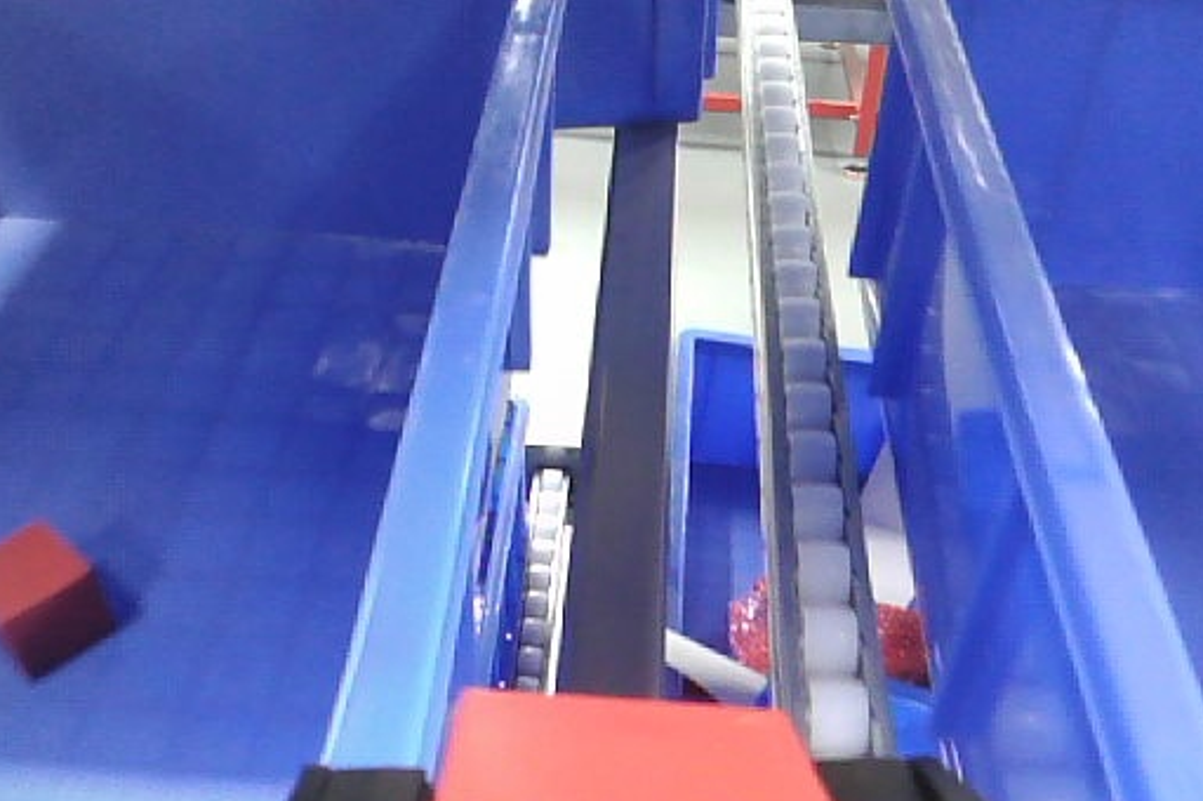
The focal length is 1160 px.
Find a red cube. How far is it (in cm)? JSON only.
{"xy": [31, 585], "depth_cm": 41.5}
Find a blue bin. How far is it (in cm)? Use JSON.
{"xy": [1114, 239], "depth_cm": 60.8}
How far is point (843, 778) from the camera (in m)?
0.100
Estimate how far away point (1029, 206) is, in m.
0.599
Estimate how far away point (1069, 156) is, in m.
0.583
